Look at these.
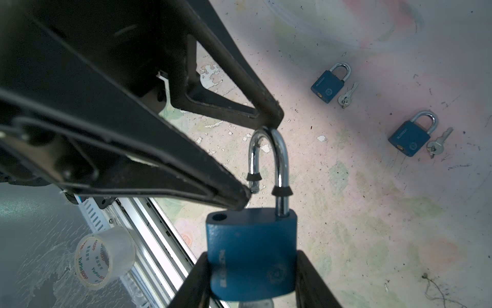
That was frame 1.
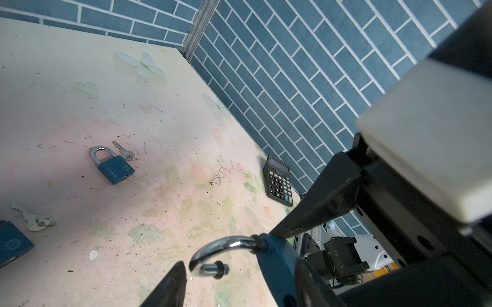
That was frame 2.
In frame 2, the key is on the left.
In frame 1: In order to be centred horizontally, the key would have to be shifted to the left.
